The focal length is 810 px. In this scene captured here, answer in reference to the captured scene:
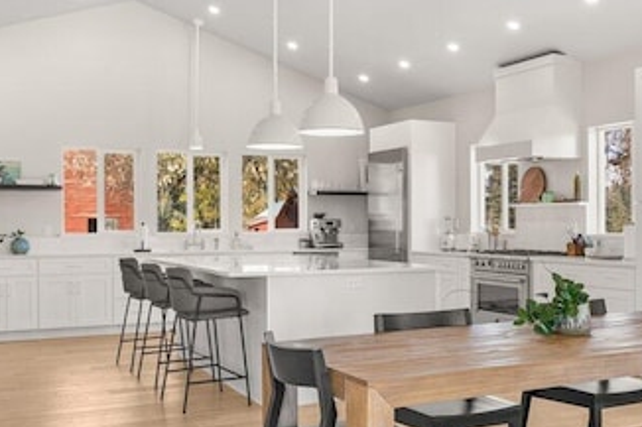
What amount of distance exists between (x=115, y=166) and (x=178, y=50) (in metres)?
1.53

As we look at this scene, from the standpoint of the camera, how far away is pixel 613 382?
361cm

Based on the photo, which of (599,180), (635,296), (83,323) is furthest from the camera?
(83,323)

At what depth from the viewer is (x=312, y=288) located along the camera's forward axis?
5.37m

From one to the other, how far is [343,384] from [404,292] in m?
3.06

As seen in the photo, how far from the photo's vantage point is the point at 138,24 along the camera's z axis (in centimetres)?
940

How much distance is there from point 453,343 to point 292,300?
2.35m

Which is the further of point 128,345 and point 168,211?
point 168,211

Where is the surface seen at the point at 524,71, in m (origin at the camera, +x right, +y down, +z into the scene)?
(1.91, -1.33, 7.53)

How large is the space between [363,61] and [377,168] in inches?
50.4

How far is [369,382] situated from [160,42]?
25.4 ft

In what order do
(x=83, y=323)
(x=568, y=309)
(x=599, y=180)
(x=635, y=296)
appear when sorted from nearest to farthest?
1. (x=568, y=309)
2. (x=635, y=296)
3. (x=599, y=180)
4. (x=83, y=323)

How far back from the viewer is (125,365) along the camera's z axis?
22.6 feet

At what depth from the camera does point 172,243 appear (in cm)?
946

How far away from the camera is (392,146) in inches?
367

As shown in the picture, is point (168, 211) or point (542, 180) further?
point (168, 211)

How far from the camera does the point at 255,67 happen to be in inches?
388

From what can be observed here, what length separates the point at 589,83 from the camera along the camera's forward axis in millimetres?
7166

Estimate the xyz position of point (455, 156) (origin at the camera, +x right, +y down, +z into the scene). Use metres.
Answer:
(1.54, -0.65, 9.15)

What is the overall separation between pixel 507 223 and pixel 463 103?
152cm

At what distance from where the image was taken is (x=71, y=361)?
23.4ft

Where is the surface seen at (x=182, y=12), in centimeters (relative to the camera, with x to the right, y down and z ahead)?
(-155, -225, 928)

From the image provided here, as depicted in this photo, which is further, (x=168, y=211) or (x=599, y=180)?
(x=168, y=211)
